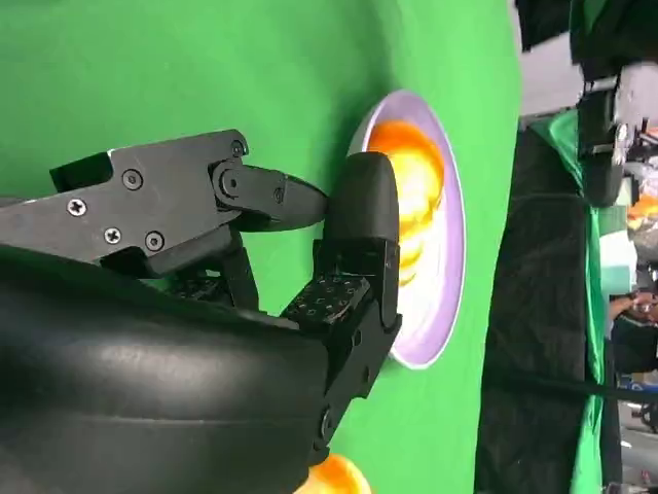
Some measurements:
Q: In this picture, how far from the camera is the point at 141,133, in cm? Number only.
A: 14.7
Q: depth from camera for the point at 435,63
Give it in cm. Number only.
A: 35.9
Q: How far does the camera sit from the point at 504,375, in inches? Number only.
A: 26.1
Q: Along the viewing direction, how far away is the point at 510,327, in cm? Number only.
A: 70.5
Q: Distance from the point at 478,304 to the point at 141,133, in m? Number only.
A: 0.368
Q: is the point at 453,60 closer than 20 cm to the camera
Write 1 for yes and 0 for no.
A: 0
